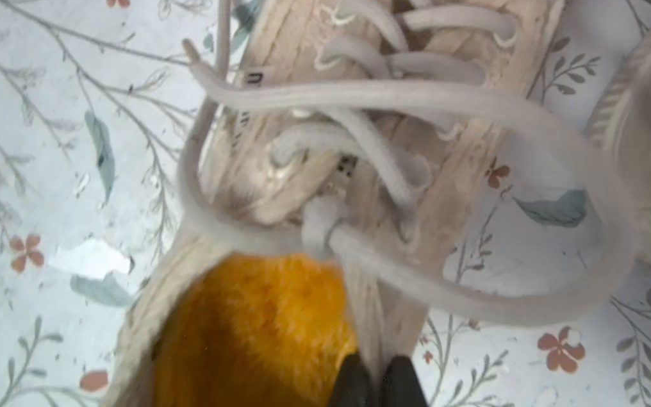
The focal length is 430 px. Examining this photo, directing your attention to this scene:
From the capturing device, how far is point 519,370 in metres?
0.168

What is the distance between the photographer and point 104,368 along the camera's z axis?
19.0 centimetres

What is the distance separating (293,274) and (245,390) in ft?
0.093

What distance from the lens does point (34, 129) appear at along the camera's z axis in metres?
0.189

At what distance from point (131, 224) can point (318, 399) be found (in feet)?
0.365

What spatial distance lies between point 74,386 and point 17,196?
7.3 centimetres

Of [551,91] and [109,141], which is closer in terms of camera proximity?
[551,91]

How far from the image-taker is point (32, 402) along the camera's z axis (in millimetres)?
194

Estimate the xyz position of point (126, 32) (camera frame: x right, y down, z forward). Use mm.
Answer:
(-81, -67, 182)

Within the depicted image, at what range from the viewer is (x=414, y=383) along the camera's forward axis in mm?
87

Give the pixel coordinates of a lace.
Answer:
(366, 94)

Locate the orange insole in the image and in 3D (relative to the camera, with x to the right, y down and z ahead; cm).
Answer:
[246,361], at (-1.9, 3.6, 11.7)

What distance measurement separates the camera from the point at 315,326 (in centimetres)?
11.3

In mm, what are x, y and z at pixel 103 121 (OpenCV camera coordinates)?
(-89, -33, 185)

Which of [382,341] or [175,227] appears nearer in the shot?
[382,341]

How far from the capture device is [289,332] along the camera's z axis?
0.115 m

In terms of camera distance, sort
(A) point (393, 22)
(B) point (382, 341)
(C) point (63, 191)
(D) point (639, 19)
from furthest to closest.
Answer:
(C) point (63, 191) > (D) point (639, 19) > (A) point (393, 22) > (B) point (382, 341)

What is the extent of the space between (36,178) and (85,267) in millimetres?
40

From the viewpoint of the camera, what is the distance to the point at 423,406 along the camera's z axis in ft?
0.266
